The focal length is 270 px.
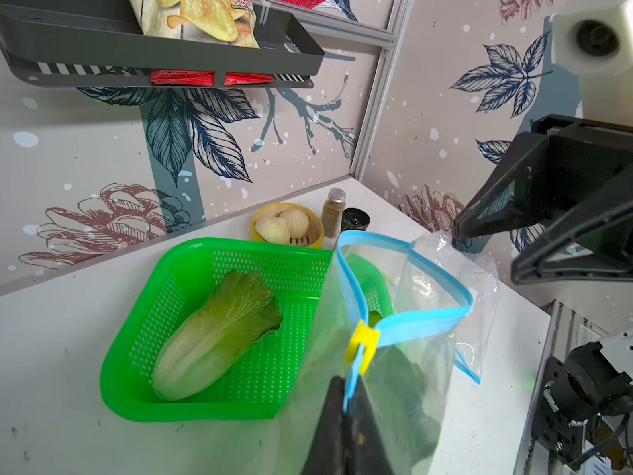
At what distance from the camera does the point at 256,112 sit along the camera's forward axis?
66.9 cm

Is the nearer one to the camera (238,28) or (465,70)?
(238,28)

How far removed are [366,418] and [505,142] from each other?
0.809 metres

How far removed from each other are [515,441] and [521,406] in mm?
68

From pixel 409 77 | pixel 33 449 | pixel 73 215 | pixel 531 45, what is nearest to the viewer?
pixel 33 449

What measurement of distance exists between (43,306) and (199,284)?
224mm

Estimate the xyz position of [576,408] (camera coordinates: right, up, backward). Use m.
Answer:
(0.434, -0.268, -0.416)

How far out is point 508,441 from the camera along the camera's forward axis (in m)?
0.418

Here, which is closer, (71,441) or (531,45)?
(71,441)

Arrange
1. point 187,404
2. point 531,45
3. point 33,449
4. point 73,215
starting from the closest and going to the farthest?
point 187,404 → point 33,449 → point 73,215 → point 531,45

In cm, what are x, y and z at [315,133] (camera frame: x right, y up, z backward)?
(0.2, 30.5, -84.3)

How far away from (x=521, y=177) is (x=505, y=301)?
24.60 inches

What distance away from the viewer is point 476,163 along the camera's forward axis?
72.8cm

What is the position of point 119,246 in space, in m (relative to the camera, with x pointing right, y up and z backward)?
(-0.403, -0.017, -0.603)

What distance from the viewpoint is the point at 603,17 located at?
0.346 ft

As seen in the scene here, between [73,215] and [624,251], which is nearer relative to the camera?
[624,251]

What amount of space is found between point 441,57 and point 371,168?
1.306 ft

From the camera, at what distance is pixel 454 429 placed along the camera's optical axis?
0.420 m

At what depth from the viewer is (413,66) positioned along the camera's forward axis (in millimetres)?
765

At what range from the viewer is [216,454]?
0.363 meters

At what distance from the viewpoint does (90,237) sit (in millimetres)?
560

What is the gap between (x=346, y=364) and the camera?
0.099 meters

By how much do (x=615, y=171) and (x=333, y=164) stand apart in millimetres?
871
